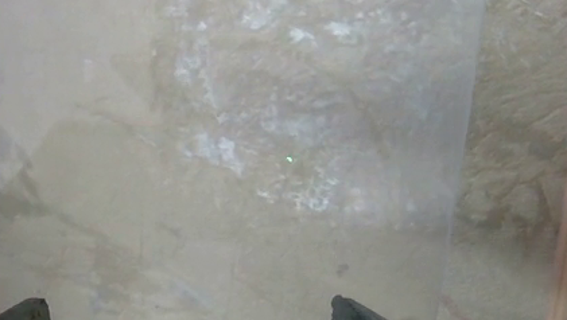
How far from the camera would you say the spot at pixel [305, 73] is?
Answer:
About 7.1 in.
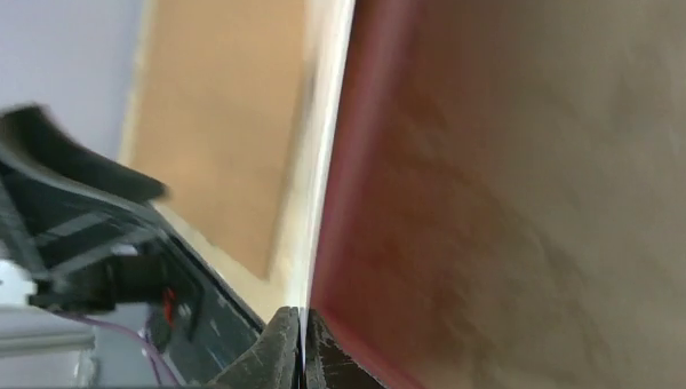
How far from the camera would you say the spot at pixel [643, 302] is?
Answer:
About 8.6 in.
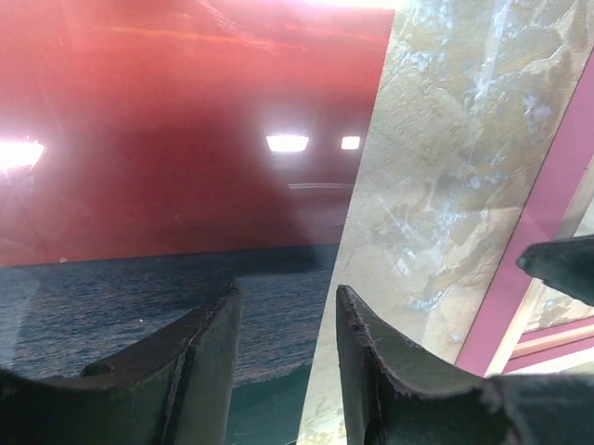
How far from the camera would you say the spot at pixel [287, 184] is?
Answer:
About 5.4 in.
